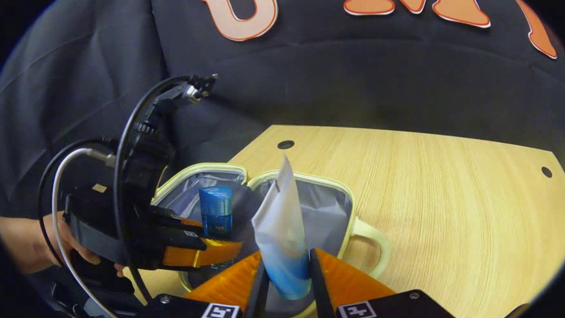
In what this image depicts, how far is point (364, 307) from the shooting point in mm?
59

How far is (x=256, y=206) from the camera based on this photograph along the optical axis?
1.288 feet

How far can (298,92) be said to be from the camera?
59.7 cm

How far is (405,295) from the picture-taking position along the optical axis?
61 millimetres

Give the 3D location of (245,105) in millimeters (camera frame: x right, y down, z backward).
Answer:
(-134, -220, -731)

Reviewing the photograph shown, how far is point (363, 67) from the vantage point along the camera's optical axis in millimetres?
446

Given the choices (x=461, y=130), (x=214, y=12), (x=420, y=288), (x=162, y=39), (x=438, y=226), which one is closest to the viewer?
(x=420, y=288)

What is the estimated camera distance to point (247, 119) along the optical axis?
0.782 meters

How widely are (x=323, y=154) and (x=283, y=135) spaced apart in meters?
0.200

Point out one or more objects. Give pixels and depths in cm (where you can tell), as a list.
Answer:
- white-and-blue tube (282, 233): 10.3 cm
- cable (121, 149)
- bottle (216, 214)

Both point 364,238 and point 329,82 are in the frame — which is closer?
point 364,238

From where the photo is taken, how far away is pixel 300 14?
0.402 metres

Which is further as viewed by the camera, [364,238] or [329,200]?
[329,200]

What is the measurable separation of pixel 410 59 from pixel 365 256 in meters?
0.475

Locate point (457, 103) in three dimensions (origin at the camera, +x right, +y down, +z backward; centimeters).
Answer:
(43.8, -16.3, -36.8)

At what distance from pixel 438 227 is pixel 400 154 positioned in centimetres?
24.6

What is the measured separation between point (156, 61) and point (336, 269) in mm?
951

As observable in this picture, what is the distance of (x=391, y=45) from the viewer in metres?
0.363
